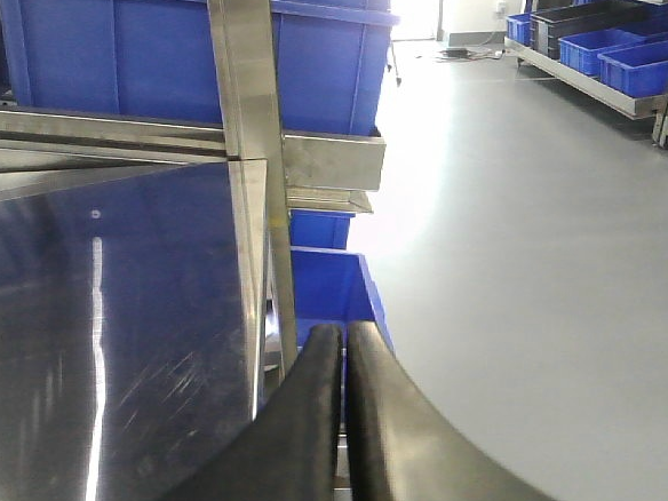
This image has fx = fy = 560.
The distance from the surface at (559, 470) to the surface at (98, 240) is 1.1 m.
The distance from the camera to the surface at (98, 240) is 0.5 m.
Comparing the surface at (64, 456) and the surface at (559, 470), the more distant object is the surface at (559, 470).
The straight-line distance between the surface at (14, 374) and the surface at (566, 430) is 1.2 m.
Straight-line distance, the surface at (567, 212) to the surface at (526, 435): 1.2 m.
